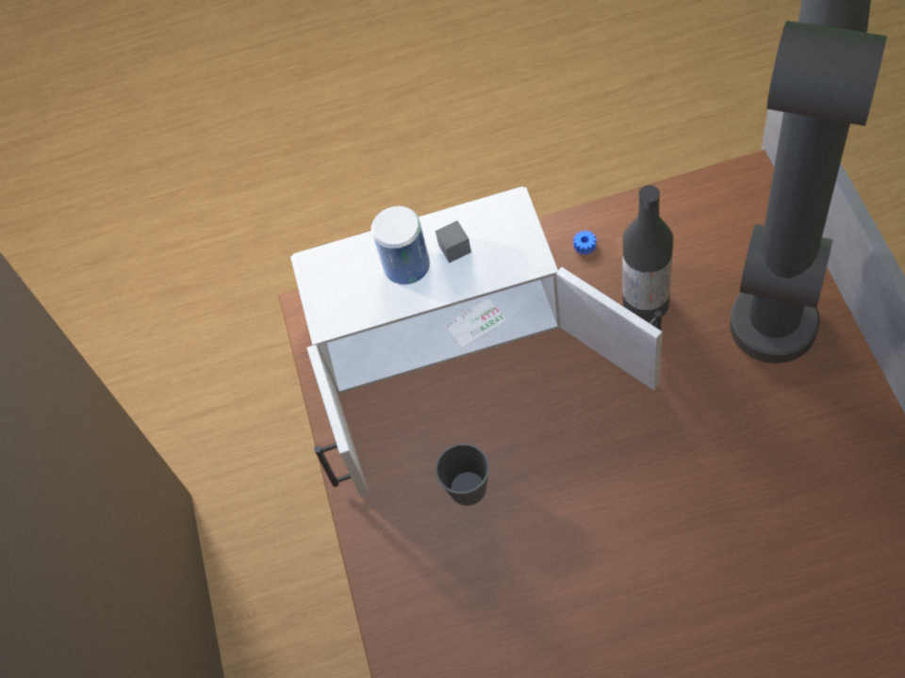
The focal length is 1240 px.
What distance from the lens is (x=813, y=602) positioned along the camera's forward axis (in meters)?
1.747

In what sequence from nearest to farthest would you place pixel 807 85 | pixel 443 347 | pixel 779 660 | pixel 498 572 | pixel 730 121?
pixel 807 85 → pixel 779 660 → pixel 498 572 → pixel 443 347 → pixel 730 121

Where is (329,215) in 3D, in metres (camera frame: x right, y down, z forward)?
(-0.298, -0.300, 2.993)

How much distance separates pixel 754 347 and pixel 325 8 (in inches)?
73.65

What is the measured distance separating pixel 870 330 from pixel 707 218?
33.8cm

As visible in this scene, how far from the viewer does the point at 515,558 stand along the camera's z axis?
1831 millimetres

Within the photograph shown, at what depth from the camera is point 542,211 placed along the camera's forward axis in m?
2.924

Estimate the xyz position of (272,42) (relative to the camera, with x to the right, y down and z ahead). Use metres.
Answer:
(-0.479, -0.791, 3.298)

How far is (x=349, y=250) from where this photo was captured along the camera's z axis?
1935 mm

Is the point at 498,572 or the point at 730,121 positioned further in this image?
the point at 730,121

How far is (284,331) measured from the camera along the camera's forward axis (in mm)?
2843

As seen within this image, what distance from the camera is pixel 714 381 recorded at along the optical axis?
193.5 cm

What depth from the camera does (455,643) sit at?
177.9 cm

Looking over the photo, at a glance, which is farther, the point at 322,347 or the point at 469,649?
the point at 322,347

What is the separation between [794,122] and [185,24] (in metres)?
2.295

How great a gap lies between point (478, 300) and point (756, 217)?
490mm

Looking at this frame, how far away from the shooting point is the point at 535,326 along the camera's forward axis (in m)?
2.013
